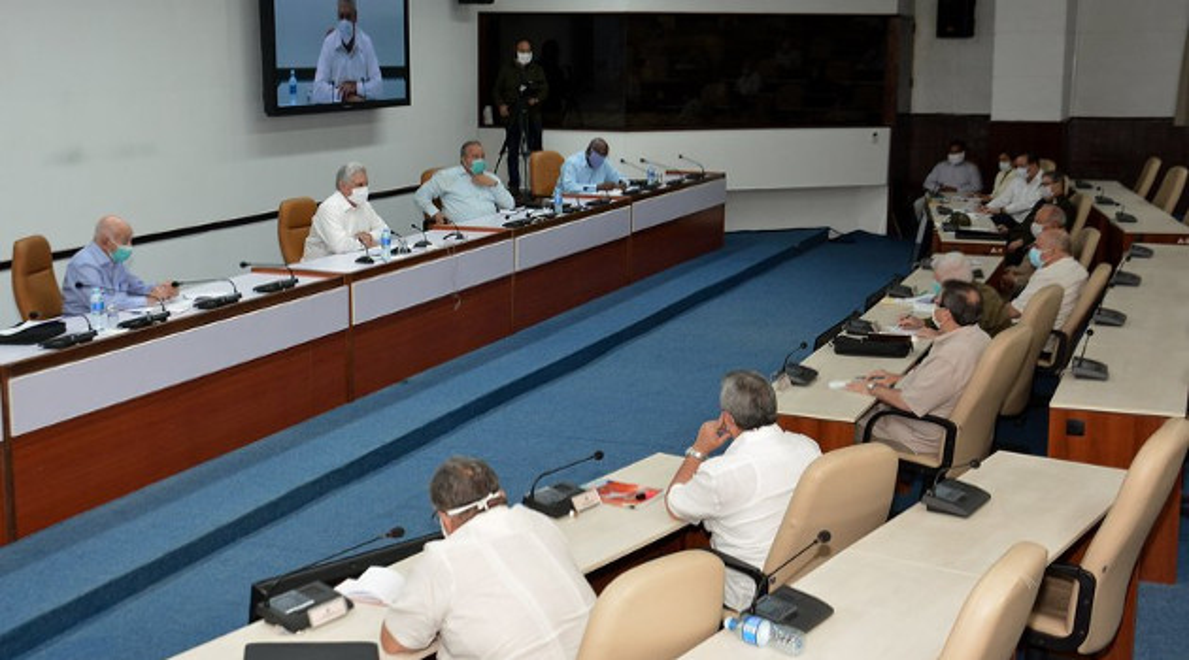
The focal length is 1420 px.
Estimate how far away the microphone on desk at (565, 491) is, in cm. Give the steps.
Edge pixels: (595, 449), (558, 518)
Real span ~ 23.2 cm
Apparent span = sqrt((595 - 558)**2 + (518 - 449)**2) = 78 px
Depth = focal length * real span / apparent span = 1420 * 23.2 / 78 = 422.4 cm
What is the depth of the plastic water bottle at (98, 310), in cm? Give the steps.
Edge pixels: (98, 287), (98, 332)
Real span ~ 19.1 cm
Apparent span = 332 - 287 = 45 px
Depth = focal length * real span / apparent span = 1420 * 19.1 / 45 = 602.7 cm
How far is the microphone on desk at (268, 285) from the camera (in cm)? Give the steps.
Edge pixels: (239, 267), (293, 271)
Real span ~ 26.0 cm
Apparent span = sqrt((293 - 239)**2 + (271 - 267)**2) = 54 px
Depth = focal length * real span / apparent span = 1420 * 26.0 / 54 = 683.7 cm
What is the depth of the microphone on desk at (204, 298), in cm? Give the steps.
Edge pixels: (178, 297), (241, 293)
Real span ~ 28.3 cm
Apparent span = sqrt((241 - 178)**2 + (297 - 293)**2) = 63 px
Depth = focal length * real span / apparent span = 1420 * 28.3 / 63 = 637.9 cm
